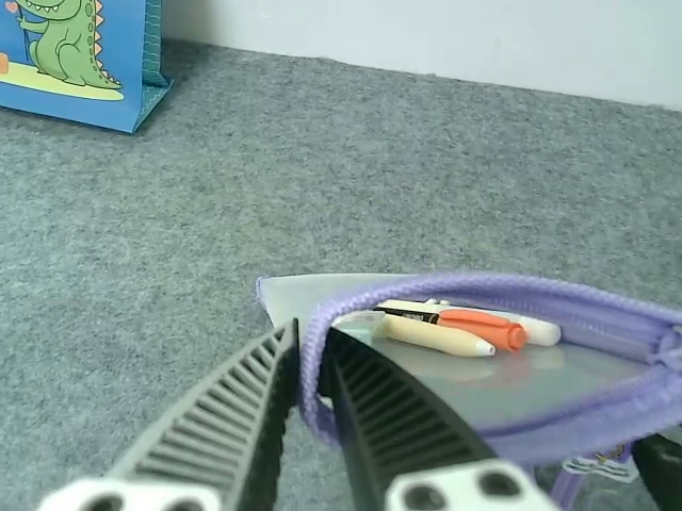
how far away is the surface at x=486, y=491 from the camera in this shot
No need to be exact.
=> 0.07 metres
Compute the depth of the blue gift bag seen at x=75, y=59 in camera coordinates. No need to be exact.
=> 0.39 metres
Does the surface at x=663, y=97 or the surface at x=419, y=225 sit farther from the camera?
=> the surface at x=663, y=97
Which one's further back, the surface at x=273, y=37 or the surface at x=474, y=454?
=> the surface at x=273, y=37
For this image, determine the depth of the surface at x=155, y=296. No need to be exact.
=> 0.32 metres
How far does the camera sit from the surface at x=443, y=449? No need to be exact.
=> 0.08 metres
